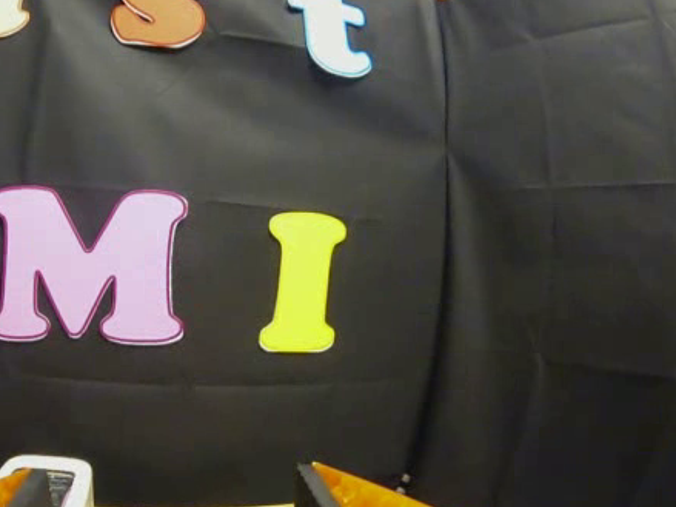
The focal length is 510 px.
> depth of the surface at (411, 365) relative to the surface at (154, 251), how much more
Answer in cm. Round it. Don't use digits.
Twenty-four centimetres
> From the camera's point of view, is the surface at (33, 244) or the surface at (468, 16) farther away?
The surface at (468, 16)
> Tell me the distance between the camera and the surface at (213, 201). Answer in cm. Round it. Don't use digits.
Ninety-two centimetres
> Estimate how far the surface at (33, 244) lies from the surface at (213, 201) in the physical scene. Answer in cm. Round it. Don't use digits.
Thirty-five centimetres
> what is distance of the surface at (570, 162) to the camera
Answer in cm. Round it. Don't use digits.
Ninety-six centimetres
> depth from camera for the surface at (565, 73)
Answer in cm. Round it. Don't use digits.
Ninety-seven centimetres
